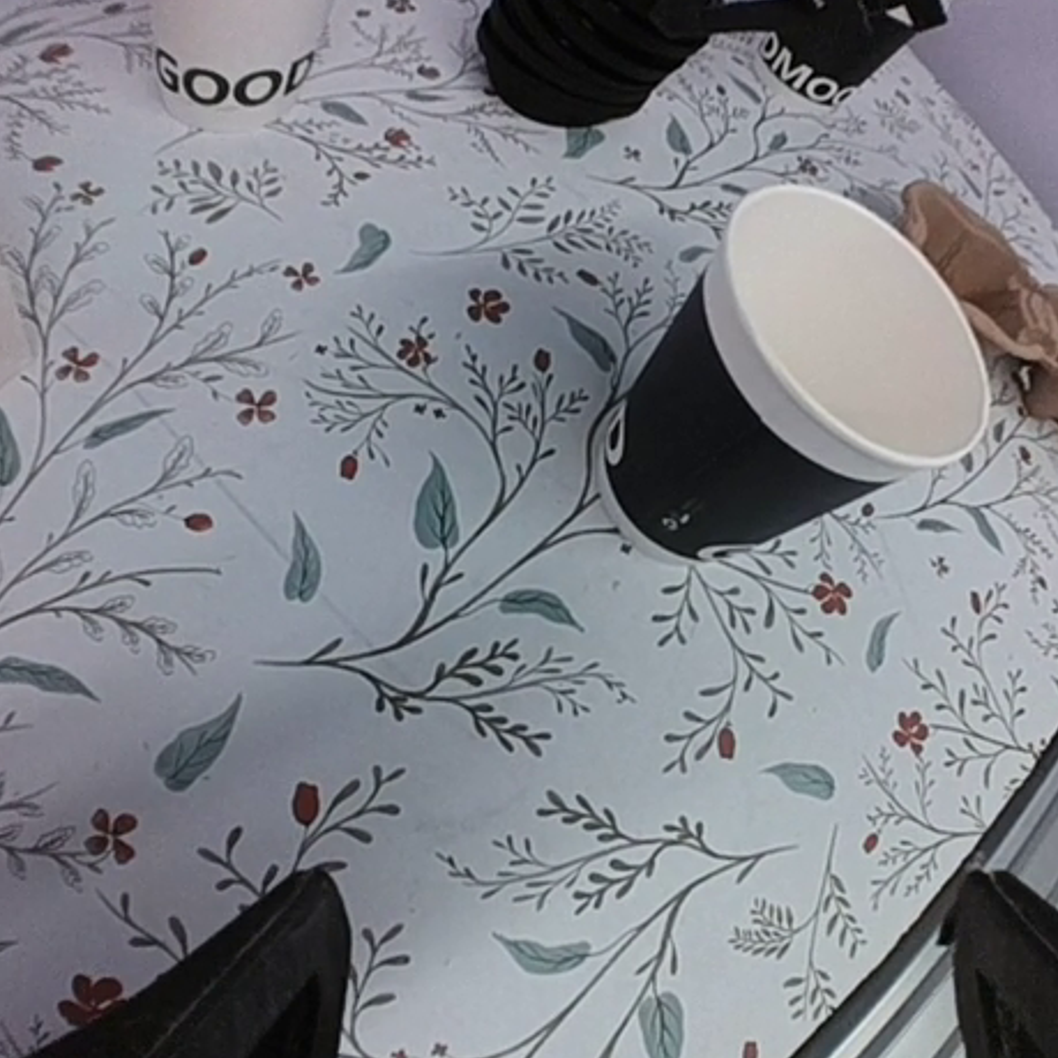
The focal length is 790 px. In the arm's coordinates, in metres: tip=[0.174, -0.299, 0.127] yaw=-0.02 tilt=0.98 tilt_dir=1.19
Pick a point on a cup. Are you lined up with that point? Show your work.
Cup: pixel (718, 443)
Where the gripper would land if lowered vertically: (440, 893)
Offset right in the image: about 0.045 m
Offset up in the image: about 0.111 m
Image right, in the arm's axes = (cos(yaw), sin(yaw)) = (cos(-0.02), sin(-0.02)) = (1.000, -0.020)
Image up, in the arm's axes = (-sin(yaw), cos(yaw)) = (0.020, 1.000)
Move = offset right * image right + offset up * image up = 0.045 * (1.000, -0.020) + 0.111 * (0.020, 1.000) = (0.047, 0.110) m
Goal = tip + move = (0.174, -0.299) + (0.047, 0.110) = (0.221, -0.189) m
Distance to move = sqrt(0.047^2 + 0.110^2) = 0.120 m
Lined up (within 0.02 m)? 0.120 >= 0.02, so no
